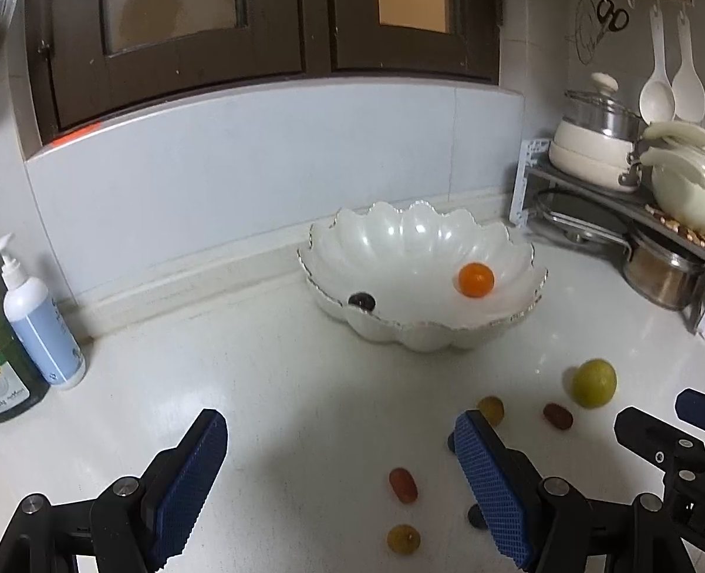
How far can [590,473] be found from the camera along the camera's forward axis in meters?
0.231

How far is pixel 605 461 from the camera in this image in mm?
237

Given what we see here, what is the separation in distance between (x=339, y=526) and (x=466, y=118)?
1.894 ft

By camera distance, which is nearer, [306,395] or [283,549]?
[283,549]

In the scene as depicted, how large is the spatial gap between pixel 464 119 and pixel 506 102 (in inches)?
4.44

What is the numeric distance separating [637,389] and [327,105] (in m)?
0.501

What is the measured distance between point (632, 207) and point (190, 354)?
0.640 m

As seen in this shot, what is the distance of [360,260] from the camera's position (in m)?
0.489

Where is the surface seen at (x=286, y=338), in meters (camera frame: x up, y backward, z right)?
(-0.056, -0.386, -0.072)

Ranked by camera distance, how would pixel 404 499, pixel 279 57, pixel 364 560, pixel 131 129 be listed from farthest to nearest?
pixel 279 57 → pixel 131 129 → pixel 404 499 → pixel 364 560

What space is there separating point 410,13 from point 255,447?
0.642 meters

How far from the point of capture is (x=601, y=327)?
39.2cm

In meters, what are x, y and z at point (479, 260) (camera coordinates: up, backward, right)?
(0.038, -0.470, 0.173)

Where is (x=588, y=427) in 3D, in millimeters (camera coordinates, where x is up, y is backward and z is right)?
(-127, -271, 226)

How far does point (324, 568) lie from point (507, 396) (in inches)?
8.81

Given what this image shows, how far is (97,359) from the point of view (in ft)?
1.162

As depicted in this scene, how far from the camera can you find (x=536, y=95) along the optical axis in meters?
0.572

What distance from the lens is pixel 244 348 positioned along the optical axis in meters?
0.375

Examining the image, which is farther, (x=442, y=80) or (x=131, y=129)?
(x=442, y=80)

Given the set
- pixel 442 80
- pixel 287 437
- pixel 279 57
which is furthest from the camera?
pixel 442 80

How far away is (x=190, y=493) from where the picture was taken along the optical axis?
73 millimetres

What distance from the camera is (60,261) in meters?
0.335
